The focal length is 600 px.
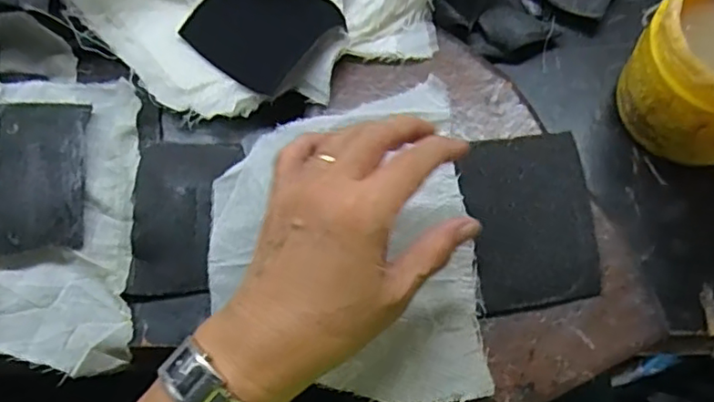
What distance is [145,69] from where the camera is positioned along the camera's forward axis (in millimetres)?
428

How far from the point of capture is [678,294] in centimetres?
36.2

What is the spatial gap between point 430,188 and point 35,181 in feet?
0.82

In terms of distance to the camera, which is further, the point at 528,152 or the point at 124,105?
the point at 124,105

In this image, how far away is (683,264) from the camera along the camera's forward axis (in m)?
0.37

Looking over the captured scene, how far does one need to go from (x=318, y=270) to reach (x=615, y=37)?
1.001 feet

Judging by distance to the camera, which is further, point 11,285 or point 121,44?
point 121,44

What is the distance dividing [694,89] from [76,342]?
390 mm

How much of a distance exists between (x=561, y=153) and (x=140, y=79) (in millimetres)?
285

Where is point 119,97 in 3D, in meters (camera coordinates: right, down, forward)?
(-0.163, -0.070, 0.428)

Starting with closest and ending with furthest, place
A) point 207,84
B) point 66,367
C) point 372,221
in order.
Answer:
point 372,221 < point 66,367 < point 207,84

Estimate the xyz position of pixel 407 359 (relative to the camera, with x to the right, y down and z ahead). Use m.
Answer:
(0.029, 0.091, 0.338)

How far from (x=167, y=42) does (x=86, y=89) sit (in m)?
0.07

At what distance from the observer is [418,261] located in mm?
289

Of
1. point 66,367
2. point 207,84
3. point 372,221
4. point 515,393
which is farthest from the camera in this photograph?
point 207,84

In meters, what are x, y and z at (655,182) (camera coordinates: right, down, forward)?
(0.196, -0.011, 0.394)

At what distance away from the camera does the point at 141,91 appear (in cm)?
42.2

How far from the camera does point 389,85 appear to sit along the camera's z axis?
41.3 cm

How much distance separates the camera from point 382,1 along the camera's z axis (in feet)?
1.35

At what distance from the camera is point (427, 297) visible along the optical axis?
35.2 centimetres

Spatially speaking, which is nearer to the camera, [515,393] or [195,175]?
[515,393]

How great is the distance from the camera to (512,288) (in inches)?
13.69

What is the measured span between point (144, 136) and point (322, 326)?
0.741 ft
